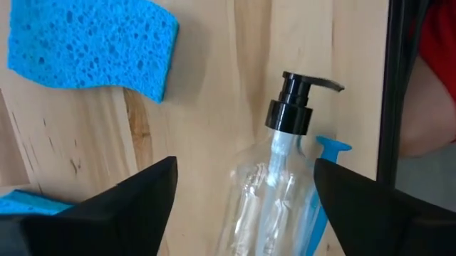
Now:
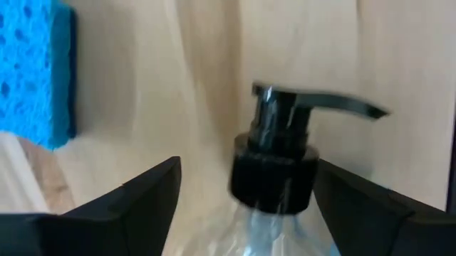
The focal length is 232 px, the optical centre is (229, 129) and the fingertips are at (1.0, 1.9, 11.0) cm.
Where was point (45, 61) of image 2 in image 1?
[167, 51]
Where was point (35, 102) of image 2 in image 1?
[155, 73]
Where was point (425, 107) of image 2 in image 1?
[365, 91]
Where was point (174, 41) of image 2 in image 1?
[231, 49]
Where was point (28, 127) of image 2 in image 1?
[148, 88]
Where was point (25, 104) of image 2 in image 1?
[149, 74]
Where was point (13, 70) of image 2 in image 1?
[148, 54]
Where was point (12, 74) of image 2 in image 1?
[146, 56]
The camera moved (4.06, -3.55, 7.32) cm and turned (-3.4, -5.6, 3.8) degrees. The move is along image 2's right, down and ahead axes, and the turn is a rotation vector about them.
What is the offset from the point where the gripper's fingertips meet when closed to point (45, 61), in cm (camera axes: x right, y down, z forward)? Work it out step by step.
Match in image 1: (167, 51)
Lens distortion: small
Corrected for the turn = (167, 51) rotated by (3.4, 5.6, -3.8) degrees = (184, 41)
Shift in x = 184 − 45 = 139 px
Pixels from centre = 184 − 229 = -45 px
Depth = (focal length × move right − pixels from centre × move ahead) ÷ shift = (232 × 4.06 − (-45) × 7.32) ÷ 139 = (941.92 − (-329.4)) ÷ 139 = 1271.32 ÷ 139 = 9.1 cm
Right of the camera ≈ -7.4 cm
Down from the camera ≈ -2.7 cm
Offset = (right, down, depth) − fingertips = (-7.4, -2.7, 9.1) − (1.0, 1.9, 11.0) = (-8.4, -4.6, -1.9) cm
Between the fingers? no
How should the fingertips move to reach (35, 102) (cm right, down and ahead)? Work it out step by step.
Match in image 1: (155, 73)
Lens distortion: small
Corrected for the turn = (155, 73) rotated by (3.4, 5.6, -3.8) degrees = (174, 64)
Shift in x = 174 − 35 = 139 px
Pixels from centre = 174 − 229 = -55 px
Depth = (focal length × move right − pixels from centre × move ahead) ÷ shift = (232 × 4.06 − (-55) × 7.32) ÷ 139 = (941.92 − (-402.6)) ÷ 139 = 1344.52 ÷ 139 = 9.7 cm
Right of the camera ≈ -8.3 cm
Down from the camera ≈ -1.2 cm
Offset = (right, down, depth) − fingertips = (-8.3, -1.2, 9.7) − (1.0, 1.9, 11.0) = (-9.3, -3.1, -1.3) cm
Between the fingers? no
